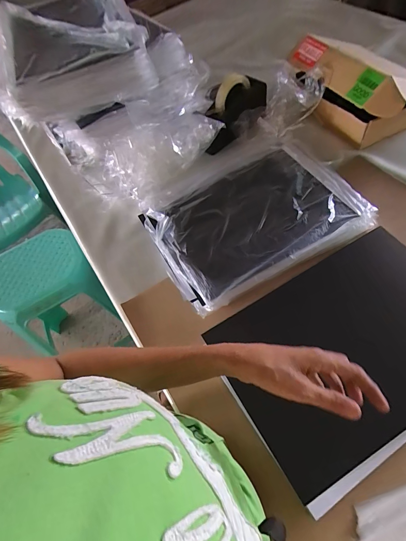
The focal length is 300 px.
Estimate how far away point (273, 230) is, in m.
0.58
